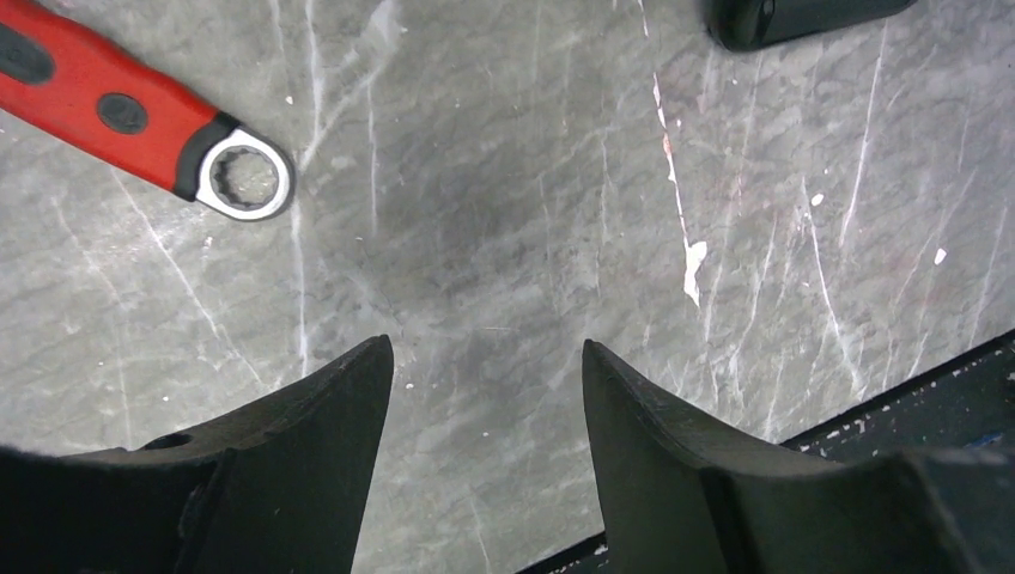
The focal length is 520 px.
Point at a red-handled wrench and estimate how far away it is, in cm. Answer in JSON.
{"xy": [79, 89], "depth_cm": 16.3}
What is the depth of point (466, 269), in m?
0.23
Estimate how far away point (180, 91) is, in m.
0.17
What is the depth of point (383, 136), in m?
0.21
